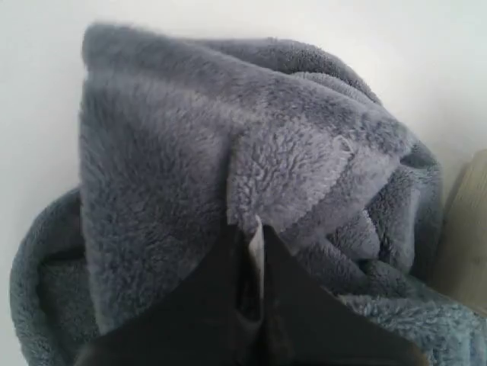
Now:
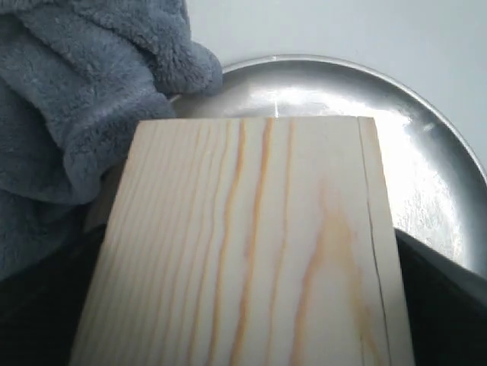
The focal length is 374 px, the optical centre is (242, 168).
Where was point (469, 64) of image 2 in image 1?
out of view
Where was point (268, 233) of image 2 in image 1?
out of view
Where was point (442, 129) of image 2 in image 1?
out of view
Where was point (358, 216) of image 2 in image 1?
out of view
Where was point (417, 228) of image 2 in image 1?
out of view
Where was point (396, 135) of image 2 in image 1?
out of view
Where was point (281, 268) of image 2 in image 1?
out of view
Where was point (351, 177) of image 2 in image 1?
out of view
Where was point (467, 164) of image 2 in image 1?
out of view
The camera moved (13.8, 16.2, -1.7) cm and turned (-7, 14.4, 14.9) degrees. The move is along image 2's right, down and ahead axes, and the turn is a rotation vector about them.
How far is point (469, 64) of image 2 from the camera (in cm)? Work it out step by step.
Match in image 1: out of view, so can't triangulate
Depth ~ 25.5 cm
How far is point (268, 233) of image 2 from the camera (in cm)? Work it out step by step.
Match in image 1: out of view, so can't triangulate
Depth ~ 8.8 cm
